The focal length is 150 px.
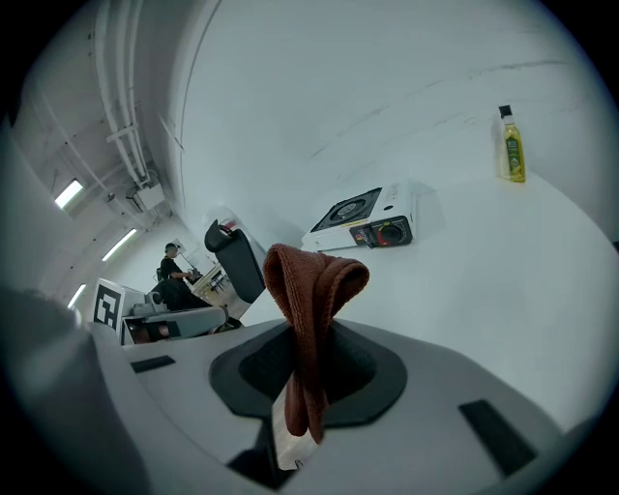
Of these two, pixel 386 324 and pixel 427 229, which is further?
pixel 427 229

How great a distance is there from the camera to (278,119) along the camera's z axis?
1.691 feet

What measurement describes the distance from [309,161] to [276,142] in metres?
0.20

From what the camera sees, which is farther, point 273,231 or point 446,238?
point 273,231

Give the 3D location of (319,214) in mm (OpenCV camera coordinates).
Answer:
(45, -173, 775)

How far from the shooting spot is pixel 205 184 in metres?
1.31

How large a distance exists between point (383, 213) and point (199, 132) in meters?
1.44

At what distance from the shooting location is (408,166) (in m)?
0.41

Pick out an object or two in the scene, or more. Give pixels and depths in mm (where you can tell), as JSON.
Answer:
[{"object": "stove", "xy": [367, 219], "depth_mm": 334}, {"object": "cloth", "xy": [311, 308], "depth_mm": 86}, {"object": "bottle", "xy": [511, 145]}]

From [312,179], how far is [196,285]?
135.42 inches

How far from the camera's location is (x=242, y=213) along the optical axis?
1249 mm

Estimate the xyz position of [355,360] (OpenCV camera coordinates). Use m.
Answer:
(0.024, 0.062, 0.066)

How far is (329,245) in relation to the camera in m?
0.45

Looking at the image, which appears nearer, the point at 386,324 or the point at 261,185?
the point at 386,324

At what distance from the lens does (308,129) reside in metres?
0.49

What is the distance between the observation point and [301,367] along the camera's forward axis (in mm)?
85

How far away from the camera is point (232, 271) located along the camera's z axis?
1.01m

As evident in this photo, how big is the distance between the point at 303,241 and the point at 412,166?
1.513 feet
